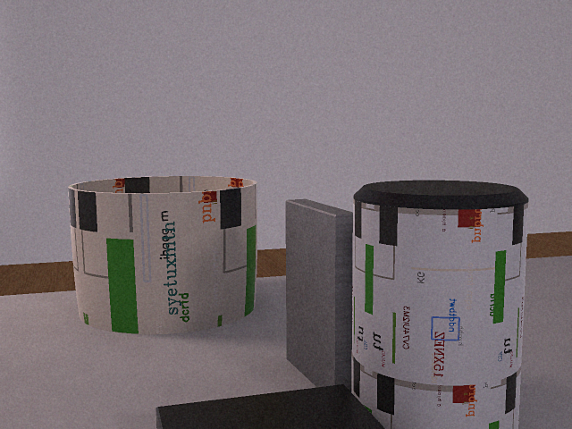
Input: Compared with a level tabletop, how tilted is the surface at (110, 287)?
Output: 88°.
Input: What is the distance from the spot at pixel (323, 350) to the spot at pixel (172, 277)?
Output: 135 millimeters.
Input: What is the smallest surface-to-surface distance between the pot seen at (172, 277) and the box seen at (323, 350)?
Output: 77 millimeters.
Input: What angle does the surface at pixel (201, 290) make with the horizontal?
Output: 88°.
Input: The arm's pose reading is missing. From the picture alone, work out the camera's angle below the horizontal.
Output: 8°.
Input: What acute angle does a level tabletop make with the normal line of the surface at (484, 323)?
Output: 0°.
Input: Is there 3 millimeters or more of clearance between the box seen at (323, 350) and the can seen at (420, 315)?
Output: Yep.
